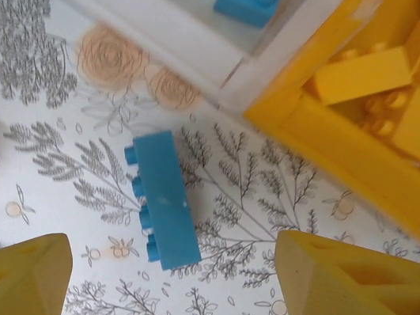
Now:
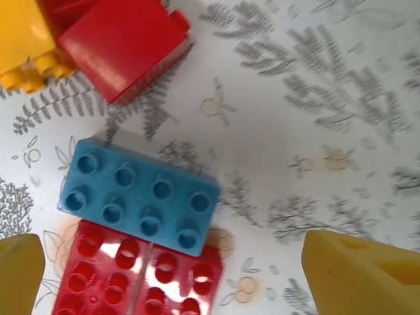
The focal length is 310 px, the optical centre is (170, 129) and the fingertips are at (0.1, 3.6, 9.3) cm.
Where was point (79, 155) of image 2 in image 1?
out of view
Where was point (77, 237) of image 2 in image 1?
out of view
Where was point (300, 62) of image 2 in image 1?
[85, 168]
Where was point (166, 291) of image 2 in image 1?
out of view
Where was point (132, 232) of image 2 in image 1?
out of view
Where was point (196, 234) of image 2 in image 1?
out of view
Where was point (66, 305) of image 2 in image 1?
out of view
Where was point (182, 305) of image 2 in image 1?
out of view
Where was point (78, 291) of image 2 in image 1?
out of view
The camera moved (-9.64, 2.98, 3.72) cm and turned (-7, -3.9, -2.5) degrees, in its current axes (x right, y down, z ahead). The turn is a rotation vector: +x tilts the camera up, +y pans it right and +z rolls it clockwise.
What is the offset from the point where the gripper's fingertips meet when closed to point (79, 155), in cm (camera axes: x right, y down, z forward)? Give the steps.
In image 1: out of view, so can't triangulate
Depth ~ 12.8 cm
Right of the camera = (x - centre x) * depth / focal length = (79 - 170) * 12.8 / 310 = -3.8 cm
Down from the camera = (y - centre y) * depth / focal length = (155 - 129) * 12.8 / 310 = 1.1 cm
From the fingertips = (right, down, depth) - fingertips = (-3.8, 1.1, 12.8) - (0.1, 3.6, 9.3) = (-3.9, -2.5, 3.5) cm
If I closed now, would that point be between the fingertips? no
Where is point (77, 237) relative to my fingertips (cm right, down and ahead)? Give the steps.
In image 1: out of view, so can't triangulate
Depth ~ 13.0 cm
Right of the camera = (x - centre x) * depth / focal length = (77 - 170) * 13.0 / 310 = -3.9 cm
Down from the camera = (y - centre y) * depth / focal length = (237 - 129) * 13.0 / 310 = 4.5 cm
From the fingertips = (right, down, depth) - fingertips = (-3.9, 4.5, 13.0) - (0.1, 3.6, 9.3) = (-4.0, 0.9, 3.7) cm
If I closed now, would that point be between the fingertips? no
